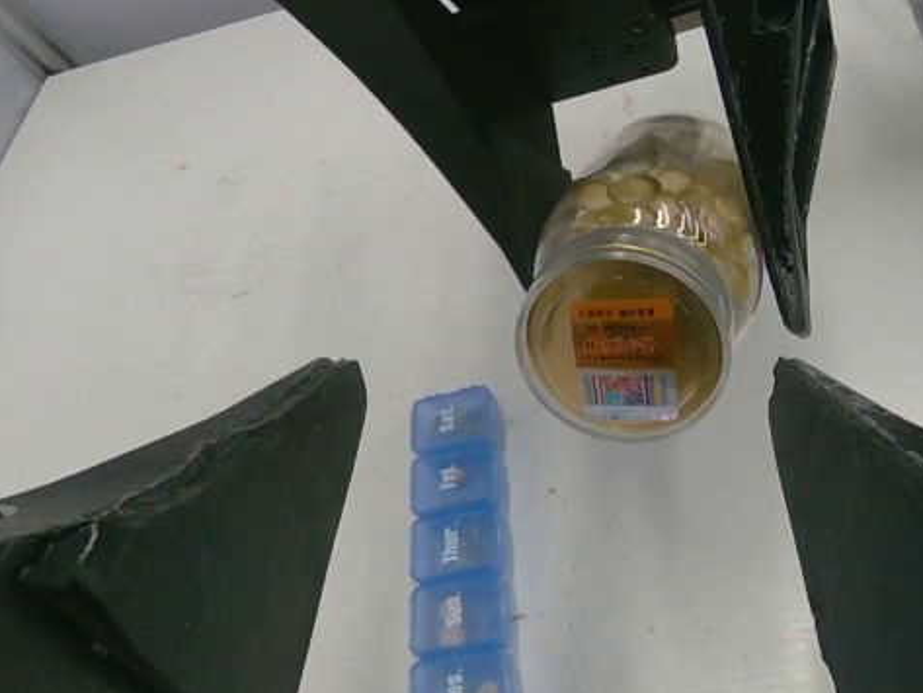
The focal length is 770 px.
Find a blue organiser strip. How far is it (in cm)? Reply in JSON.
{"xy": [463, 684], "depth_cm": 28.9}
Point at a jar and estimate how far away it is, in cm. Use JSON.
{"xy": [648, 268], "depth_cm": 13.6}
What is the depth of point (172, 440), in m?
0.101
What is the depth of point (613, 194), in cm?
16.6
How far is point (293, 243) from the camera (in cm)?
47.6
